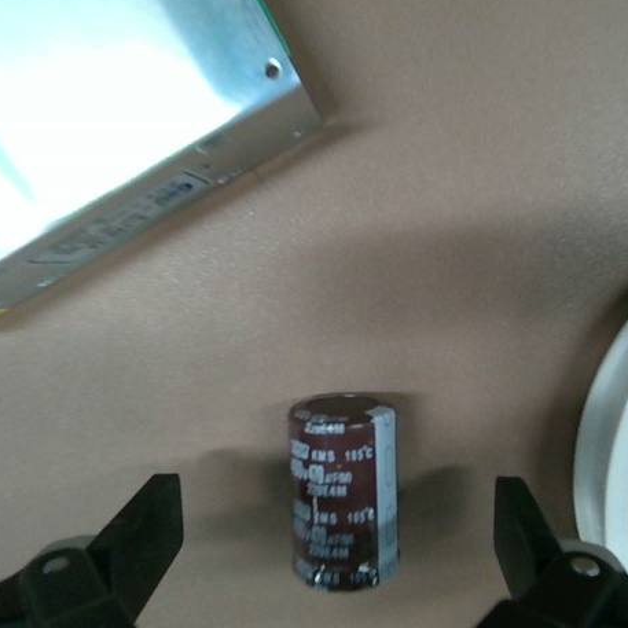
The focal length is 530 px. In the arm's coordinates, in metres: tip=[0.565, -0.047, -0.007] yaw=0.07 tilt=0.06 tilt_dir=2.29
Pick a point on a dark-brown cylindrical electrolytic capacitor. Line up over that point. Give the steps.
Dark-brown cylindrical electrolytic capacitor: pixel (341, 489)
Going straight down, the gripper lands at: (337, 505)
Offset right in the picture: about 0.004 m
Offset up in the picture: about 0.016 m
Picture right, in the arm's axes = (cos(yaw), sin(yaw)) = (cos(0.07), sin(0.07)) = (0.998, 0.070)
Picture up, in the arm's axes = (-sin(yaw), cos(yaw)) = (-0.070, 0.998)
Move = offset right * picture right + offset up * picture up = 0.004 * (0.998, 0.070) + 0.016 * (-0.070, 0.998) = (0.003, 0.016) m
New position = tip + move = (0.565, -0.047) + (0.003, 0.016) = (0.568, -0.031) m
Length of the move = sqrt(0.003^2 + 0.016^2) = 0.016 m
Lined up to begin with (within 0.02 m)? 0.016 < 0.02, so yes
